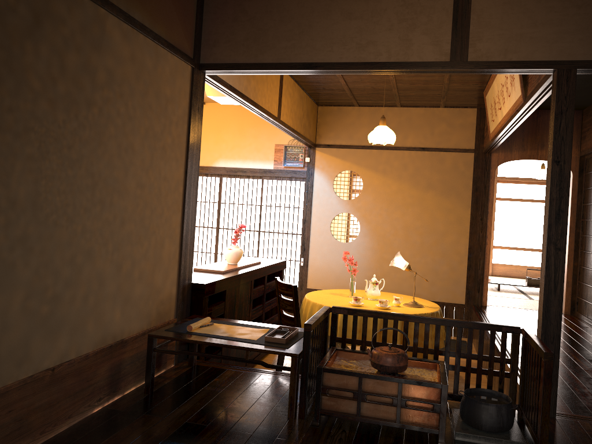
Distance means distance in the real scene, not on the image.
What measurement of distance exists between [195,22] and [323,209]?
4.14 metres

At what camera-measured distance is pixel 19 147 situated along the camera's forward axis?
2031 mm

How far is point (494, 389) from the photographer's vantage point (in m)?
4.52

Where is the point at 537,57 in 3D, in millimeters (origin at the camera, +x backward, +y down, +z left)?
(-3001, -876, -1417)

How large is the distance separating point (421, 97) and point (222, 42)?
360cm

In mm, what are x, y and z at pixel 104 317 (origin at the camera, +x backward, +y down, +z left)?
(-2651, 572, 991)

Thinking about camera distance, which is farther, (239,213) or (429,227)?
(239,213)

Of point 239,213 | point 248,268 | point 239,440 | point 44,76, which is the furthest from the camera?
point 239,213

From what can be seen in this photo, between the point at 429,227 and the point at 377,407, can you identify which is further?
the point at 429,227

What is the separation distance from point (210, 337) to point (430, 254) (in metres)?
4.60

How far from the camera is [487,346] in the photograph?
513 centimetres

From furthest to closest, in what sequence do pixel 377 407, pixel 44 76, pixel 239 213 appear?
pixel 239 213, pixel 377 407, pixel 44 76

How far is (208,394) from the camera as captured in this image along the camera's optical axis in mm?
2936

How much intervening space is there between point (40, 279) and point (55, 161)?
51 cm

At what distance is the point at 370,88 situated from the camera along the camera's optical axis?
6149 mm

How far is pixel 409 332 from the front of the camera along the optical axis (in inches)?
175

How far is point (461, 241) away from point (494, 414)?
4.45 metres

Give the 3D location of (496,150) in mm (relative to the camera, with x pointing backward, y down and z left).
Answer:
(-6702, -740, -2620)

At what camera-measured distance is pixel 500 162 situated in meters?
6.69

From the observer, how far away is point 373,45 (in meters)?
3.24

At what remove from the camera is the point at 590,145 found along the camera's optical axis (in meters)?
6.08

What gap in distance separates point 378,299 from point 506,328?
2196mm
